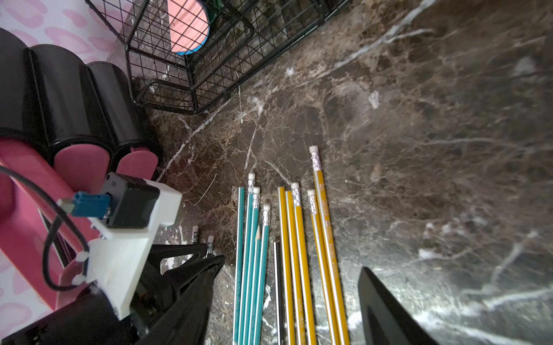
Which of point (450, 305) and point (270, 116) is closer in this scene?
point (450, 305)

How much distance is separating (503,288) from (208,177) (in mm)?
260

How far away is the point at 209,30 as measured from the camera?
0.720 feet

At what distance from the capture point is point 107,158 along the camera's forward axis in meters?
0.267

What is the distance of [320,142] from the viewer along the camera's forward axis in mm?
161

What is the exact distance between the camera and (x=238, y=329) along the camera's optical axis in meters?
0.223

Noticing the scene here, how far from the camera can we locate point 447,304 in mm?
119

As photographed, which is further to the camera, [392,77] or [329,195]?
[329,195]

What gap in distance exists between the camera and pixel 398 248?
13.3 cm

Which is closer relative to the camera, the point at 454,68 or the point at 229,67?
the point at 454,68

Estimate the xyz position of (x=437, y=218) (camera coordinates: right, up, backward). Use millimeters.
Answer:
(102, -27, -120)

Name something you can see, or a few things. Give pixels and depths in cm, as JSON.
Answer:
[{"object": "rack", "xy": [209, 59], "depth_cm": 23.8}]

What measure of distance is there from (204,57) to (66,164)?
0.698 ft

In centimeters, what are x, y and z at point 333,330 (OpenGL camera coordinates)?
(4.8, -11.9, -15.6)

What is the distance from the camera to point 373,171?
5.48 inches

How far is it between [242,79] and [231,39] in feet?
0.160

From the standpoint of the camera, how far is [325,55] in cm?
15.6

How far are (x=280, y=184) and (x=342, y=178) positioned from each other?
0.196ft
